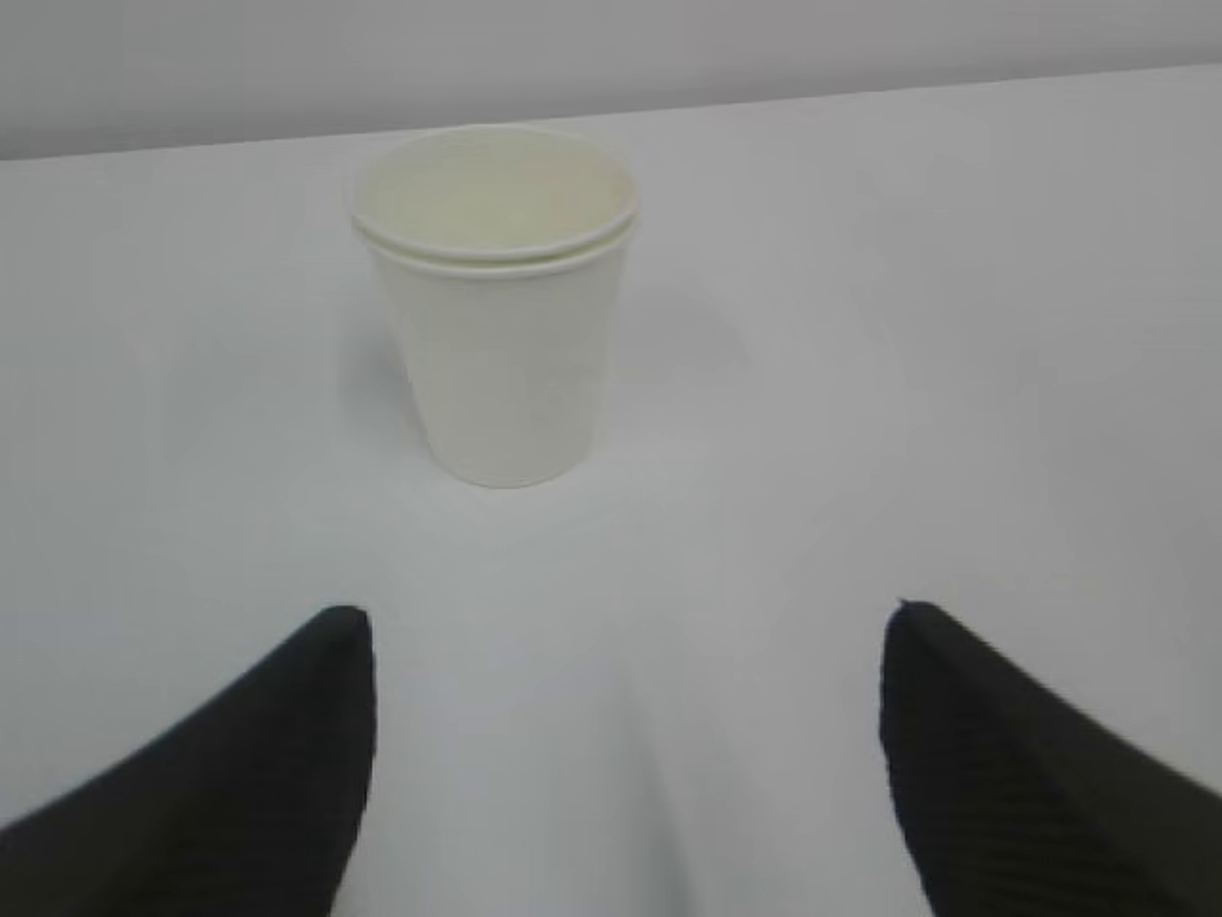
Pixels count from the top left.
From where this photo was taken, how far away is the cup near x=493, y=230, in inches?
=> 11
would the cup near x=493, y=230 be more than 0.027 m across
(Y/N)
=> Y
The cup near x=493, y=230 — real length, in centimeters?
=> 10
